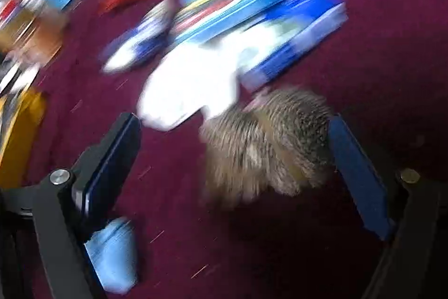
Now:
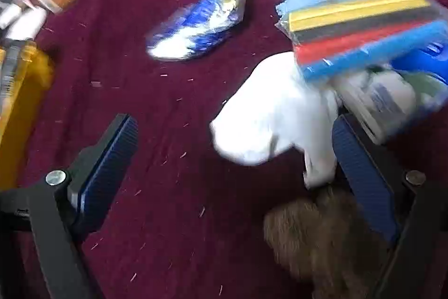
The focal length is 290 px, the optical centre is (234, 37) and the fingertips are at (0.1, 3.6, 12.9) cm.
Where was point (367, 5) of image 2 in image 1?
out of view
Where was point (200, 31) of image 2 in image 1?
[137, 41]
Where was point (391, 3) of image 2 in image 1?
out of view
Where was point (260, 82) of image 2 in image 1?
[172, 59]
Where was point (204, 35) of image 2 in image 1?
[141, 43]
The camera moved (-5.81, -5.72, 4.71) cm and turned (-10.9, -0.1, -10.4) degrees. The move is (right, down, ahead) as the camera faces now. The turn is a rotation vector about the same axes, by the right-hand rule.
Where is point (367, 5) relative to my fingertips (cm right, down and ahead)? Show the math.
Same point in image 1: out of view, so can't triangulate
Depth by eye: about 14.6 cm
Right of the camera: about 7.3 cm
Down from the camera: about -1.8 cm
Offset = (right, down, depth) - fingertips = (7.3, -1.8, 14.6) - (0.1, 3.6, 12.9) = (7.2, -5.4, 1.7) cm
Between the fingers? no
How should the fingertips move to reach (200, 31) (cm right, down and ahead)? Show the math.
Same point in image 1: (137, 41)
Lens distortion: small
Corrected for the turn = (137, 41) rotated by (10.9, 0.1, 10.4) degrees = (141, -32)
Disparity in y = -32 - 31 = -63 px
Pixels from centre = -32 - 37 = -69 px
Depth = (focal length * move down - pixels from centre * move ahead) / disparity = (290 * (-5.72) - (-69) * 4.71) / (-63) = (-1658.8 - (-324.99)) / (-63) = -1333.81 / (-63) = 21.2 cm
Right of the camera = (x - centre x) * depth / focal length = (200 - 234) * 21.2 / 290 = -2.5 cm
Down from the camera = (y - centre y) * depth / focal length = (31 - 37) * 21.2 / 290 = -0.4 cm
Offset = (right, down, depth) - fingertips = (-2.5, -0.4, 21.2) - (0.1, 3.6, 12.9) = (-2.6, -4.0, 8.3) cm
Between the fingers? no
